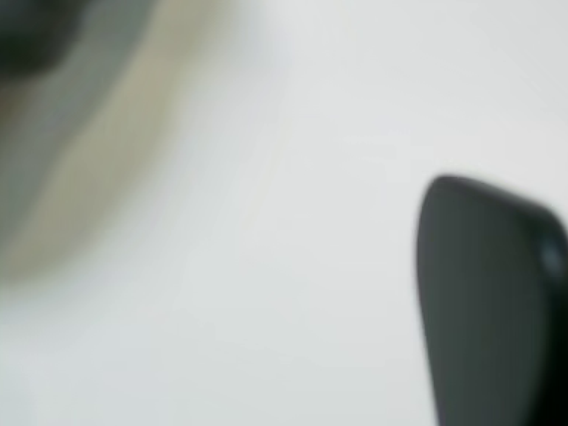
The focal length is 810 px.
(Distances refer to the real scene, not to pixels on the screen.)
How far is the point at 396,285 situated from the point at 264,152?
1.86 inches

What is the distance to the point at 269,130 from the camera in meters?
0.205

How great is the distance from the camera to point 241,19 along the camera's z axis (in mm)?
208

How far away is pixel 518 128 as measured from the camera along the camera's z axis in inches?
9.03

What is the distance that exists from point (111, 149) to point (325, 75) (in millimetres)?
59

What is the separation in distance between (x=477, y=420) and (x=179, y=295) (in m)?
0.111

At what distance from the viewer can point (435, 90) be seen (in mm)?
223

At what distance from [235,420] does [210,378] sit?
1.2 cm

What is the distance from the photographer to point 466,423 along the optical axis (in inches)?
3.54

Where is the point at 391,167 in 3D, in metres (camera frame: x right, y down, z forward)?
(0.027, -0.011, 0.214)

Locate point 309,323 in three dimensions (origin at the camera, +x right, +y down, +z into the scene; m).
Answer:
(0.006, 0.027, 0.199)

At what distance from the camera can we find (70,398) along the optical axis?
17.6 cm

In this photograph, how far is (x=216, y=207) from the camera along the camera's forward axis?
0.196m

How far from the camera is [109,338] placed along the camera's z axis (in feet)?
0.595

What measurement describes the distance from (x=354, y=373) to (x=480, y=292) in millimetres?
116

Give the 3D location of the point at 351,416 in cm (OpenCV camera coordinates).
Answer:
(1.6, 5.0, 19.8)

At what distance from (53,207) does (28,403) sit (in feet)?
0.147

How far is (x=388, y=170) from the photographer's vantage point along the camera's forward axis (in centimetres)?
21.4
